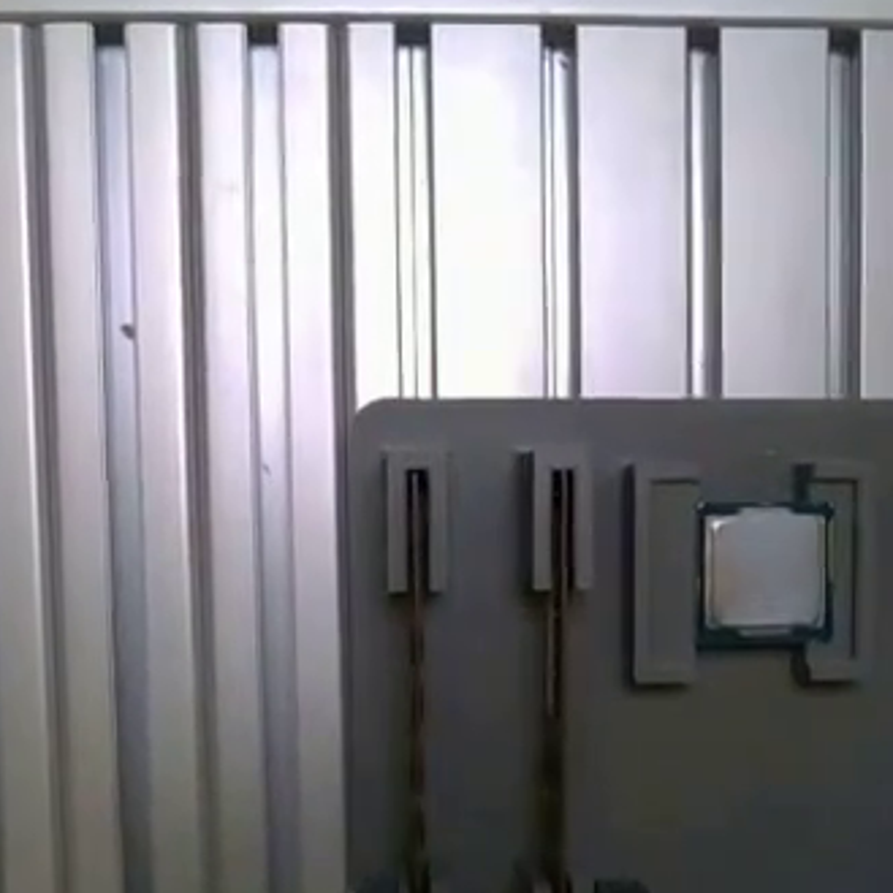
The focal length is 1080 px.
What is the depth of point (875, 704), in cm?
29.1
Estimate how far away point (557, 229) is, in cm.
28.6
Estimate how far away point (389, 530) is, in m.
0.266
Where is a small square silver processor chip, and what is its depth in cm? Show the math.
Position in the image: (766, 560)
Endpoints: (764, 506), (764, 639)
Apparent span = 639 - 506 = 133 px
Actual span: about 3.4 cm
Depth = focal length * actual span / apparent span = 1080 * 3.4 / 133 = 27.6 cm
